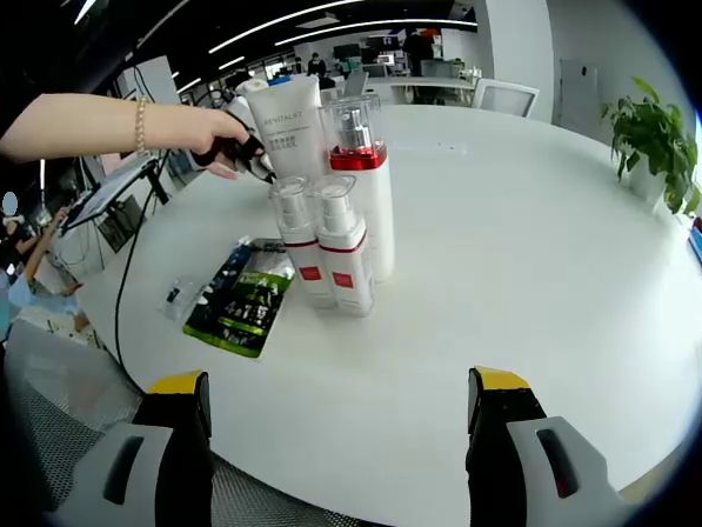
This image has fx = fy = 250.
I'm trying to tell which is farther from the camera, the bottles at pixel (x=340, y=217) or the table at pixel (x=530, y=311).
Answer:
the table
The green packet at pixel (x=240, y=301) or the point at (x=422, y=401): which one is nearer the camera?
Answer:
the point at (x=422, y=401)
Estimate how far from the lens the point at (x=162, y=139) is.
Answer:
19.5 centimetres
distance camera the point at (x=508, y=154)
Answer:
43.6 centimetres
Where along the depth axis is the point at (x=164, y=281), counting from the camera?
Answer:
30.1 centimetres
